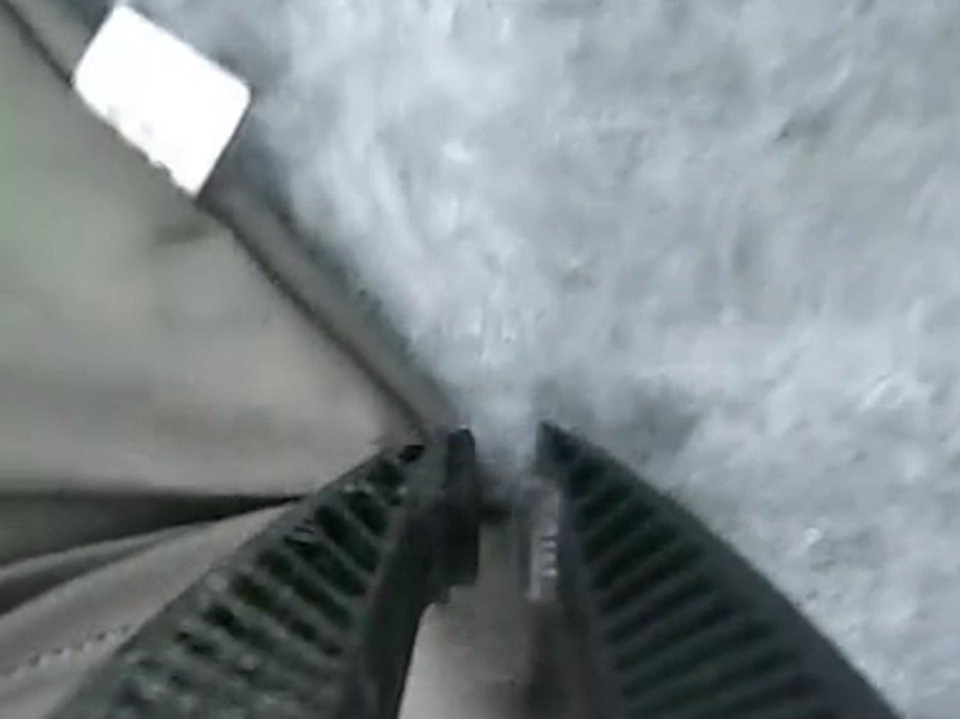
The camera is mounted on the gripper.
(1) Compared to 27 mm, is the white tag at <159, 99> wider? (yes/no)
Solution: no
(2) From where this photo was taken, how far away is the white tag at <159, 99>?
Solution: 12.1 cm
